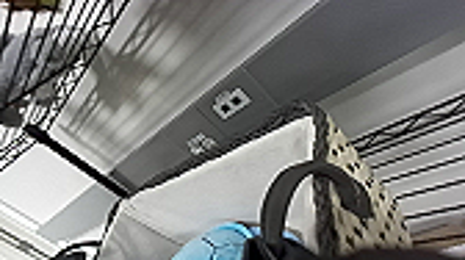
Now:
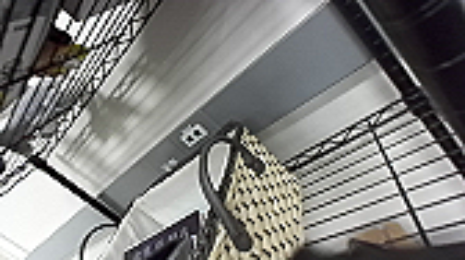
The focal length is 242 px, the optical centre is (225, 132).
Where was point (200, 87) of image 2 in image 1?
[243, 37]
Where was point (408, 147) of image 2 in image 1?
out of view
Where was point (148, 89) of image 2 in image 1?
[170, 42]
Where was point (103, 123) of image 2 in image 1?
[113, 87]
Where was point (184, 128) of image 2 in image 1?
[218, 95]
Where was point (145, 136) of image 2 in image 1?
[165, 105]
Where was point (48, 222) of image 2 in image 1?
[57, 198]
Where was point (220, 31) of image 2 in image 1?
out of view
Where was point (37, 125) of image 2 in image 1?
[25, 89]
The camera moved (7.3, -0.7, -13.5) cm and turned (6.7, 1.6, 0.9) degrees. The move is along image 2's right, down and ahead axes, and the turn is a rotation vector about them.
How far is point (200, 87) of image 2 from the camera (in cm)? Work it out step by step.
Same point in image 1: (243, 37)
Lens distortion: small
Corrected for the turn = (243, 37) rotated by (-6.7, -1.6, -0.9) degrees = (234, 68)
Parallax in x = 234 - 200 = 34 px
Pixels from centre = 234 - 225 = 9 px
Depth = (focal length * move right - pixels from centre * move ahead) / parallax = (242 * 7.3 - 9 * (-13.5)) / 34 = (1766.6 - (-121.5)) / 34 = 1888.1 / 34 = 55.5 cm
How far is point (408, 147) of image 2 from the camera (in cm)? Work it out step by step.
Same point in image 1: out of view, so can't triangulate
Depth ~ 48.1 cm
